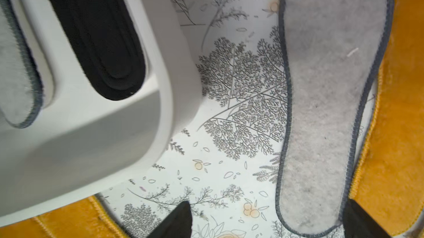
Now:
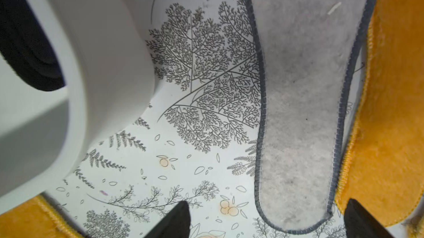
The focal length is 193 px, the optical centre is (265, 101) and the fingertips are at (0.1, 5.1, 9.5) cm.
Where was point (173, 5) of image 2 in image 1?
[221, 38]
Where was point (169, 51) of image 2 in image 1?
[214, 74]
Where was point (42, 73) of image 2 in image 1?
[110, 85]
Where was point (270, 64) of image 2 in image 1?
[297, 91]
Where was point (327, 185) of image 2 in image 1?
[340, 195]
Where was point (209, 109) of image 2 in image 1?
[242, 123]
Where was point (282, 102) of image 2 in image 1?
[305, 122]
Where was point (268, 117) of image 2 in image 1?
[292, 134]
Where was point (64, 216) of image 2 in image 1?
[105, 207]
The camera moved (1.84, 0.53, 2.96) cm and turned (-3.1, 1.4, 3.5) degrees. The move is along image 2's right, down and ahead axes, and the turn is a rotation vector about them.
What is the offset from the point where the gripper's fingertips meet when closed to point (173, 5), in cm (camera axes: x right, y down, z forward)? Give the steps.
In image 1: (221, 38)
Lens distortion: small
Without the rotation = (221, 38) rotated by (3.1, -1.4, -3.5) degrees = (211, 29)
Parallax in x = 211 − 173 = 38 px
Pixels from centre = 211 − 265 = -54 px
Depth = (focal length × move right − pixels from centre × move ahead) ÷ parallax = (193 × 1.84 − (-54) × 2.96) ÷ 38 = (355.12 − (-159.84)) ÷ 38 = 514.96 ÷ 38 = 13.6 cm
Right of the camera ≈ -6.5 cm
Down from the camera ≈ -6.3 cm
Offset = (right, down, depth) − fingertips = (-6.5, -6.3, 13.6) − (0.1, 5.1, 9.5) = (-6.6, -11.4, 4.1) cm
Between the fingers? no
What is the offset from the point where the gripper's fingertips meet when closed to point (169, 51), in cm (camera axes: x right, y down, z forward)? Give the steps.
In image 1: (214, 74)
Lens distortion: small
Without the rotation = (214, 74) rotated by (3.1, -1.4, -3.5) degrees = (207, 66)
Parallax in x = 207 − 169 = 38 px
Pixels from centre = 207 − 265 = -58 px
Depth = (focal length × move right − pixels from centre × move ahead) ÷ parallax = (193 × 1.84 − (-58) × 2.96) ÷ 38 = (355.12 − (-171.68)) ÷ 38 = 526.8 ÷ 38 = 13.9 cm
Right of the camera ≈ -6.9 cm
Down from the camera ≈ -3.4 cm
Offset = (right, down, depth) − fingertips = (-6.9, -3.4, 13.9) − (0.1, 5.1, 9.5) = (-7.0, -8.5, 4.4) cm
Between the fingers? no
